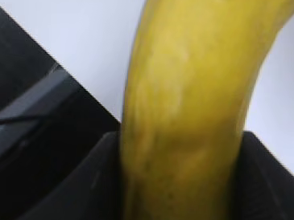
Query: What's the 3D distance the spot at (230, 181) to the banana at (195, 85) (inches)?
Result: 1.2 inches
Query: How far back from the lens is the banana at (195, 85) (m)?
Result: 0.090 meters
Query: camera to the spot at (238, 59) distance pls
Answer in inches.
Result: 3.5 inches
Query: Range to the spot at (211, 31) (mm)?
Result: 86 millimeters
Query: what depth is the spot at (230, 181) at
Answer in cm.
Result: 10.4 centimeters
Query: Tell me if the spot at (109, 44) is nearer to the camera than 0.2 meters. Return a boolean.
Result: false
